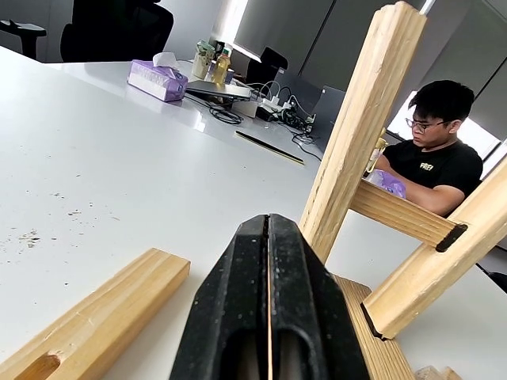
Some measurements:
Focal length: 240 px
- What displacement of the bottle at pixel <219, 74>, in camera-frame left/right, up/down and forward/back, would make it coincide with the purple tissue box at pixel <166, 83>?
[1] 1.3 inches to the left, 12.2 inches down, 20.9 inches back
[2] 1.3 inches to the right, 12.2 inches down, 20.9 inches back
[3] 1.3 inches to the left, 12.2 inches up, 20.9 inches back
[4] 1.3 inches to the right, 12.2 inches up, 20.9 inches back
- 1
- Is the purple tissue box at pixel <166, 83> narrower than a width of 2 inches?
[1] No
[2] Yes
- 1
